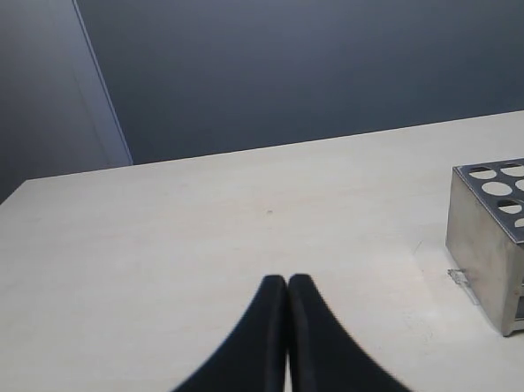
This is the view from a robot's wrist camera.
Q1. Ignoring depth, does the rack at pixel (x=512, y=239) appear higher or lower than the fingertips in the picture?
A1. In the picture, the rack at pixel (x=512, y=239) appears higher than the fingertips.

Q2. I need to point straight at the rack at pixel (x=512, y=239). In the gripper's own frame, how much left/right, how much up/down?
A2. Go 15.8 cm right and 6.5 cm down.

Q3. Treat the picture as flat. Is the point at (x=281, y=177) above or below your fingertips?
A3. The point at (x=281, y=177) appears above the fingertips in the picture.

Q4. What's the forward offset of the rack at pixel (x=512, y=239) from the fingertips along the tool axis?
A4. Roughly 17.2 cm.

